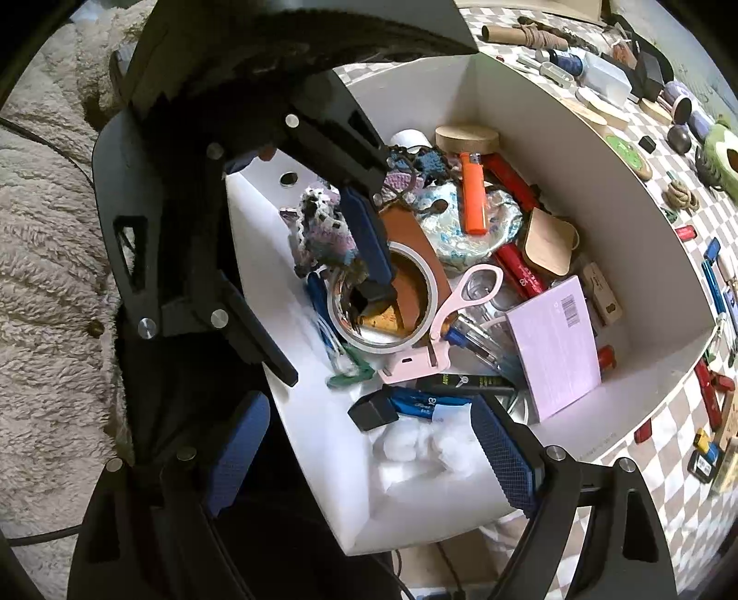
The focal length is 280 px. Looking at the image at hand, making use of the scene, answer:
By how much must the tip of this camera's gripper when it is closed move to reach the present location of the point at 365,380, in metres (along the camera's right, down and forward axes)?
(-0.006, 0.014, 0.108)

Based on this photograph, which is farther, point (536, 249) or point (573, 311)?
point (536, 249)

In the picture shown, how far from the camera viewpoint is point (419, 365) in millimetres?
198

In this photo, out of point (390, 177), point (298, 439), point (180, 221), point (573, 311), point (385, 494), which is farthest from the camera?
point (390, 177)

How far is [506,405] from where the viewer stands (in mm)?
205

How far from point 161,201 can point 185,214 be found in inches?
0.41

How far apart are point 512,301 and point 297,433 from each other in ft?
0.597

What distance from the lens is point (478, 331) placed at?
0.643ft

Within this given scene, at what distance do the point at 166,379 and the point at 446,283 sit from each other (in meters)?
0.250

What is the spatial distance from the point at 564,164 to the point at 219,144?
0.804 ft

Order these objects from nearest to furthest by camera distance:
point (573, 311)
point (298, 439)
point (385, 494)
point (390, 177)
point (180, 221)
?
point (180, 221)
point (298, 439)
point (573, 311)
point (385, 494)
point (390, 177)

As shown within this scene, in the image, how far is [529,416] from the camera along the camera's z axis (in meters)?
0.197

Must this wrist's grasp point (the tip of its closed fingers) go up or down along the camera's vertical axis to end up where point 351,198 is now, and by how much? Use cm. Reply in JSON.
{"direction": "up", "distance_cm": 9.6}

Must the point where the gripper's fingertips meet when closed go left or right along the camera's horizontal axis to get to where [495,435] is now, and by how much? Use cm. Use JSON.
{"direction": "right", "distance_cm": 4.1}

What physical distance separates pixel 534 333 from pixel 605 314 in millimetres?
88

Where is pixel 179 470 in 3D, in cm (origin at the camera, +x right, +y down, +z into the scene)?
(-5.6, 4.4, 6.0)

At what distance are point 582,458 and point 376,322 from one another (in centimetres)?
18.6

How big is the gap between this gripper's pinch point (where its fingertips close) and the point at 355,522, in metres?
0.082

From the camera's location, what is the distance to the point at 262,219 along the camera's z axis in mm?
229

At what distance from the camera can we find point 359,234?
0.149m

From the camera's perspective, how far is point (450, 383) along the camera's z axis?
0.694 ft

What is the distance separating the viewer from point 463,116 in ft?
0.816

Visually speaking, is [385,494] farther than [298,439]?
Yes

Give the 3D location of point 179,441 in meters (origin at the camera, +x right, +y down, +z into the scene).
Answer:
(-0.163, 0.103, 0.186)

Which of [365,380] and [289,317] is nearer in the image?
[289,317]

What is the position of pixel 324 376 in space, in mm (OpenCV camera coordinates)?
(-35, 43, 208)

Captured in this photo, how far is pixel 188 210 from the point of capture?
0.075m
